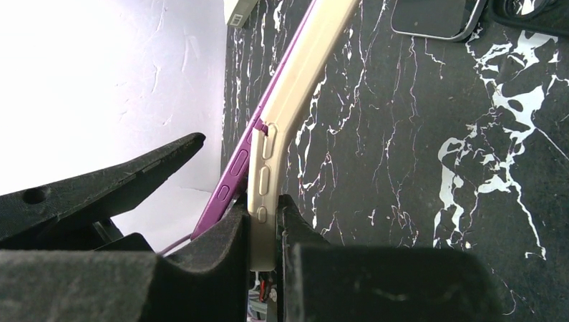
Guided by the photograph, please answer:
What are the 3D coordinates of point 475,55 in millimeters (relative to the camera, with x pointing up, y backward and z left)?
(69, -204, -126)

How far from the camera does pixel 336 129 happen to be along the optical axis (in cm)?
33.8

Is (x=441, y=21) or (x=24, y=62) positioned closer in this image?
(x=441, y=21)

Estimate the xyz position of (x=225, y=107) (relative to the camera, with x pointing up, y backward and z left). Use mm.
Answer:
(119, -697, 132)

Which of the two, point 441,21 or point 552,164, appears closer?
point 552,164

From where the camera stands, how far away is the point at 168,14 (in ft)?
2.140

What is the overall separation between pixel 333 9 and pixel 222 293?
0.088 metres

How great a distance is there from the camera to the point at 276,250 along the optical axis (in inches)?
4.78

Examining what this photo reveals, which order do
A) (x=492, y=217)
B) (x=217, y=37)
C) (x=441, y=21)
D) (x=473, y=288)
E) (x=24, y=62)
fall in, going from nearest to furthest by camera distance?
1. (x=473, y=288)
2. (x=492, y=217)
3. (x=441, y=21)
4. (x=24, y=62)
5. (x=217, y=37)

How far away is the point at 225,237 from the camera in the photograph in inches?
3.54

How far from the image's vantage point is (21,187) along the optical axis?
591 mm

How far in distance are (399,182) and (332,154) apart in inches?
3.81

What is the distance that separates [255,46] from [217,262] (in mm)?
524

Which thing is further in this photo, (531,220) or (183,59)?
(183,59)

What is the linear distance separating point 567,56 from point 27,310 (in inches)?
9.01

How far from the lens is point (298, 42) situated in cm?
10.2

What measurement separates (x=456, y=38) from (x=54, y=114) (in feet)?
2.242

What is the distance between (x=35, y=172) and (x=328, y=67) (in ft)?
1.983

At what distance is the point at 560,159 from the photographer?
0.540ft

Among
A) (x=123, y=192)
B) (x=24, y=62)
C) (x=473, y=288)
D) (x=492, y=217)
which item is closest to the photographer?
(x=473, y=288)

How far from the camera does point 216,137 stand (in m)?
0.745

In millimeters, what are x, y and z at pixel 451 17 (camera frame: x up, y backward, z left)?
(96, -209, -112)

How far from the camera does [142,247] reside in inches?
7.51
